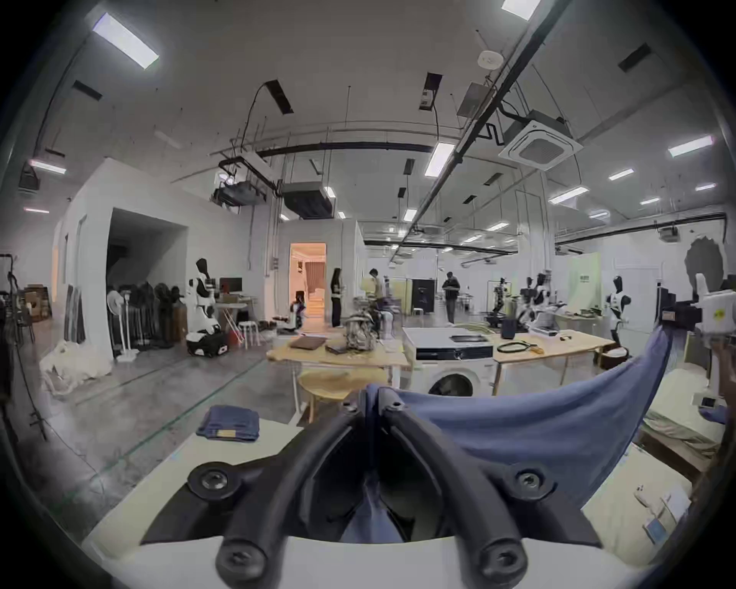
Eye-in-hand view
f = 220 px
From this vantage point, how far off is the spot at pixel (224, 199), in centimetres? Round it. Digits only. 464
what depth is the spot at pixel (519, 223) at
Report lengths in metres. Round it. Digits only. 5.79
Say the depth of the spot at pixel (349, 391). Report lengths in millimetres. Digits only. 1556
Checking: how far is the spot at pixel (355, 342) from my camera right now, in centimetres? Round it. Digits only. 160
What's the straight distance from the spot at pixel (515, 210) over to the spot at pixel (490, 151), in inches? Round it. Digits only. 95
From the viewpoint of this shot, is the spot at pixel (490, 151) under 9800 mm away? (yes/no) yes
